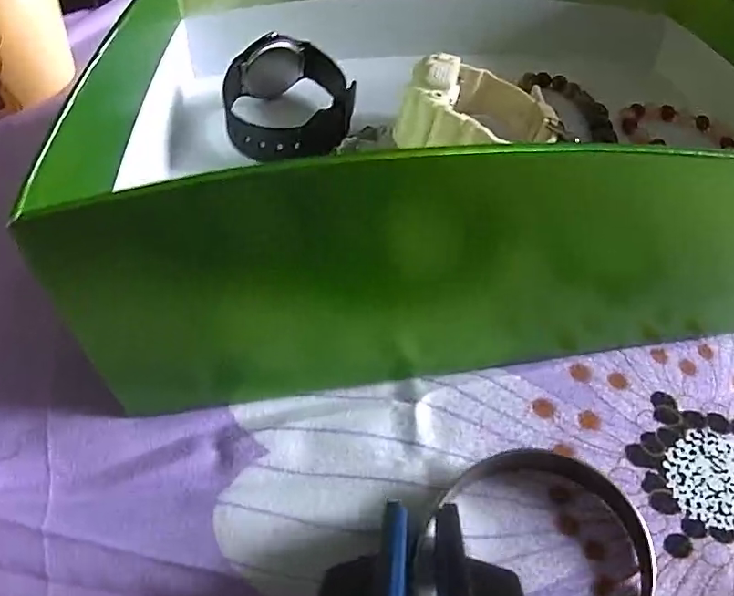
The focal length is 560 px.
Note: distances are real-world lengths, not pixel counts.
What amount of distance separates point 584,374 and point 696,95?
21.6 centimetres

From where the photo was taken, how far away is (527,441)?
13.8cm

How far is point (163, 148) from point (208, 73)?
8.5cm

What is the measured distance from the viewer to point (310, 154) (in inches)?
8.41

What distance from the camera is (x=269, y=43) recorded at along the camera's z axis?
23.0cm

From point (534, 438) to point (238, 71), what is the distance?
0.639 ft

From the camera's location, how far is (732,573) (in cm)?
11.0

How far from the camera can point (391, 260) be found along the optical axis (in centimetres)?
11.5

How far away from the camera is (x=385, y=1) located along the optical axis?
0.259 m

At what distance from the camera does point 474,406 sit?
0.477 ft

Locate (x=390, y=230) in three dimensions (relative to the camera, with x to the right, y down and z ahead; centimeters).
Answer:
(0.4, -1.3, 10.8)

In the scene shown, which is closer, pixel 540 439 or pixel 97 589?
pixel 97 589

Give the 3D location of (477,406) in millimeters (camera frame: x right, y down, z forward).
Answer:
(29, 29, 145)

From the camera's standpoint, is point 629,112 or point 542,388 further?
point 629,112

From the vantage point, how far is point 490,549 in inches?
4.71

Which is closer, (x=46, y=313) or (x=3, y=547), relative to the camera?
(x=3, y=547)

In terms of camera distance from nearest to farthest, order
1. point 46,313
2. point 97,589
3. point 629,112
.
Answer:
point 97,589 → point 46,313 → point 629,112

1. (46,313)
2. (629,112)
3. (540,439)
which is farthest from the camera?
(629,112)

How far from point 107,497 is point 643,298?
0.497 ft

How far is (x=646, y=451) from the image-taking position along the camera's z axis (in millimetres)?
135

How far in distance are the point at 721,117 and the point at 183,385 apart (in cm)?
28.5

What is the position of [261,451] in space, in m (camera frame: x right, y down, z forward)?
(-0.027, 0.038, 0.138)

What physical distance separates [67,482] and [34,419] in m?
0.026
